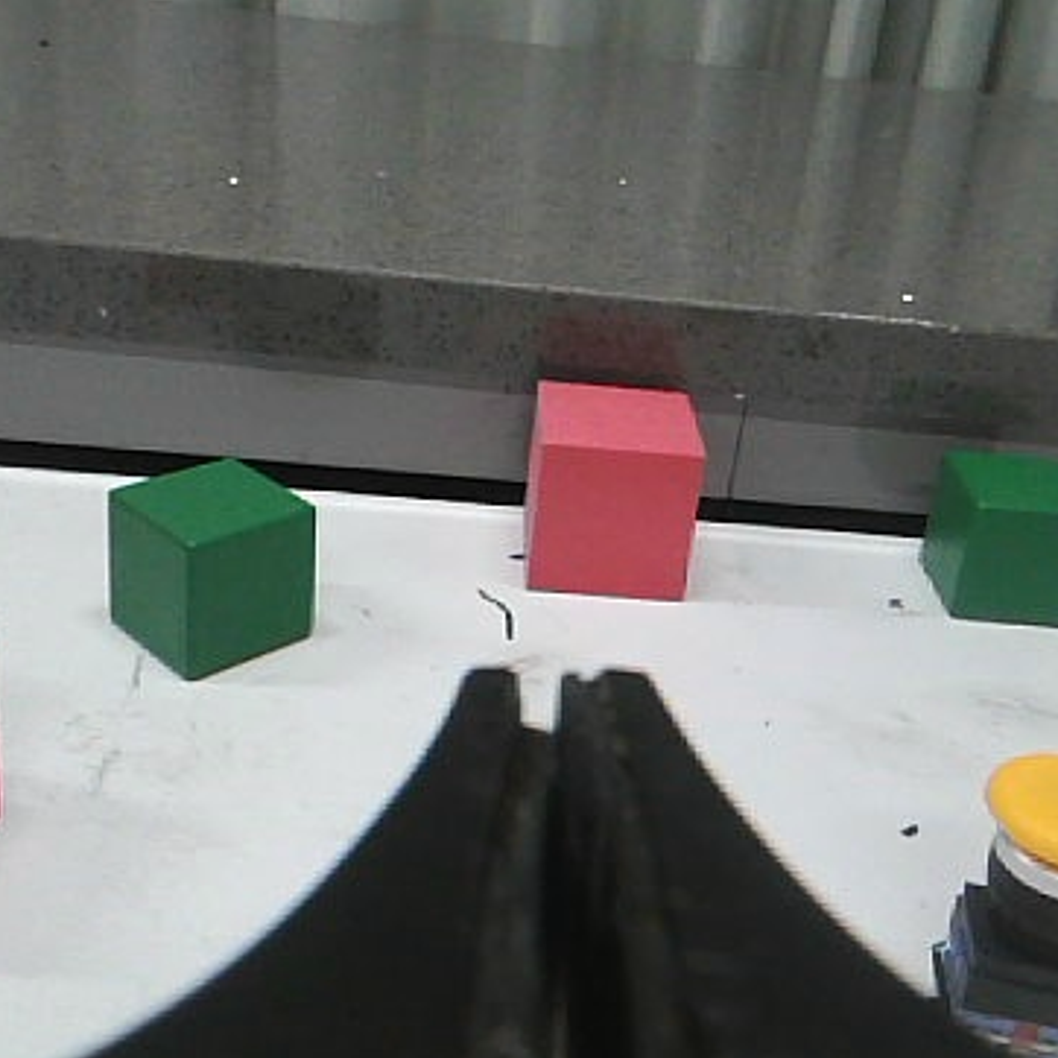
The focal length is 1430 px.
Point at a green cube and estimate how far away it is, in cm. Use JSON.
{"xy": [208, 542], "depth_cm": 43.9}
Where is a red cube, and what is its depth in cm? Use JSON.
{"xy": [618, 454], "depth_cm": 50.4}
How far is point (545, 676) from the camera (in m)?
0.478
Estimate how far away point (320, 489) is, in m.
0.591
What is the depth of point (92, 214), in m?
0.574
